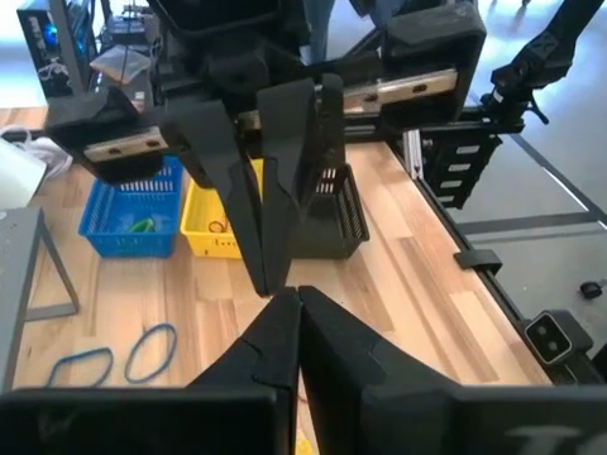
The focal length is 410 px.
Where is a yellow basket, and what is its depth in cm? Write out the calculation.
Location: (214, 244)
Opposite edges: (190, 188), (216, 256)
Size in the image = √((216 - 190)² + (256 - 188)²) = 73 px
True size ≈ 9.7 cm
Distance from the camera = focal length · true size / size in the image = 410 · 9.7 / 73 = 54.5 cm
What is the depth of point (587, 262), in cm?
174.6
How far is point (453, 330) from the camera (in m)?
0.471
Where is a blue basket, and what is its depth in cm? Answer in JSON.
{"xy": [143, 201], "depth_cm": 59.9}
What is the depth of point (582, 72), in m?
3.173
